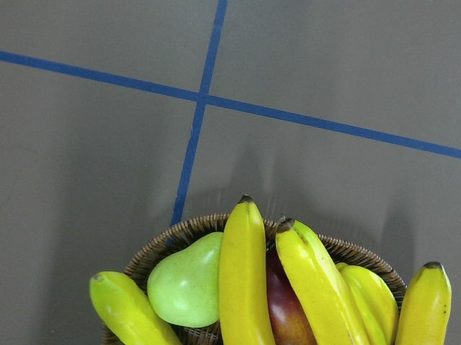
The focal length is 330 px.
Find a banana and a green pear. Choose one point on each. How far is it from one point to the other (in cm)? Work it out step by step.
Banana: at (243, 310), depth ≈ 26.7 cm
Green pear: at (183, 280), depth ≈ 28.7 cm
Gap in the image plane ≈ 5.4 cm
Depth gap = 28.7 − 26.7 = 2.0 cm
Straight-line distance = √(gap in the image plane² + depth gap²) = √(5.4² + 2.0²) = 5.8 cm
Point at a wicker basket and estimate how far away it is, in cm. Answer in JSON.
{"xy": [188, 231], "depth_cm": 32.4}
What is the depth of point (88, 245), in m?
0.35
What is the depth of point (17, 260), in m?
0.34
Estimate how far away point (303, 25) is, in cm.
36.9
